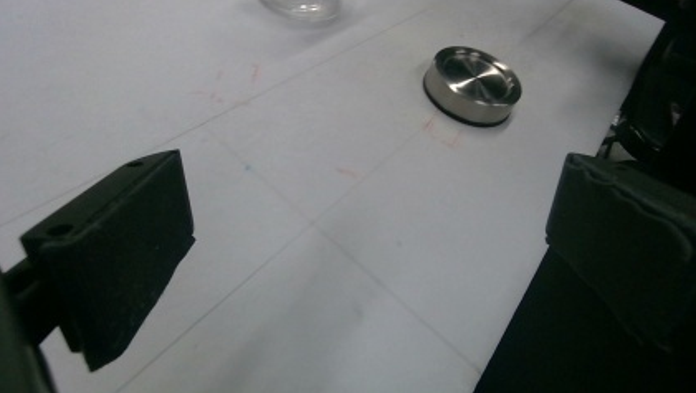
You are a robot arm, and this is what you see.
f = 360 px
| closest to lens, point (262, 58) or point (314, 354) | point (314, 354) |
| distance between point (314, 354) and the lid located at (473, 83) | 21.7 cm |
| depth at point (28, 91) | 19.8 cm |
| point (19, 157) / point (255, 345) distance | 15.0 cm |
